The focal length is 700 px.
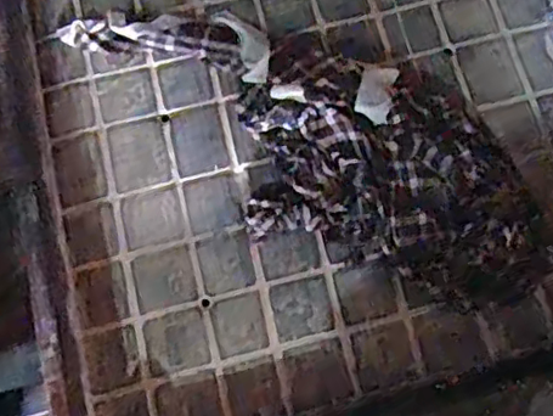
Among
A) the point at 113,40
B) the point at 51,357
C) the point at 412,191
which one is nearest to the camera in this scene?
the point at 51,357

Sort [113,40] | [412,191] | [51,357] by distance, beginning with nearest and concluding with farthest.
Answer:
[51,357] < [412,191] < [113,40]

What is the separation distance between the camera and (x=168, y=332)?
2.062 ft

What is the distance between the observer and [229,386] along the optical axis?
61.6cm

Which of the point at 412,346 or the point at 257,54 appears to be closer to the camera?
the point at 412,346

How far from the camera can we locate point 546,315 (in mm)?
612

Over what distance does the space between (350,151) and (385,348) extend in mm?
176

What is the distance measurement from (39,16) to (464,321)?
508 millimetres

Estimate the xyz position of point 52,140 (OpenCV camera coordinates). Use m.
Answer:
(-0.213, -0.065, 0.680)

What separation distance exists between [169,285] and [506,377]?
30.6 centimetres

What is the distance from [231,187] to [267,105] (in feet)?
0.28

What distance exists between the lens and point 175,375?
62.0 cm

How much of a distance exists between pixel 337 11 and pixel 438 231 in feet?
0.81

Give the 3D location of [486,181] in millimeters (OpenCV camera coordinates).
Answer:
(191, -24, 625)

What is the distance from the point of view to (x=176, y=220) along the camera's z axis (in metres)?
0.66

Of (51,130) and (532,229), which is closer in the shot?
(532,229)

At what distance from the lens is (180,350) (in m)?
0.62

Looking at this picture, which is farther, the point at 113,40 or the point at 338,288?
the point at 113,40

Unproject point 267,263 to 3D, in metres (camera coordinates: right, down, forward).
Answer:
(-0.007, 0.049, 0.637)

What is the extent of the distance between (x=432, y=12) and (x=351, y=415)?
0.40 m

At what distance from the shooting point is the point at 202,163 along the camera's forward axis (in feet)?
2.20

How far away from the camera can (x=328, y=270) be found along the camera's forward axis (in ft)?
2.08

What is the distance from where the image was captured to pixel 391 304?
62.0 cm
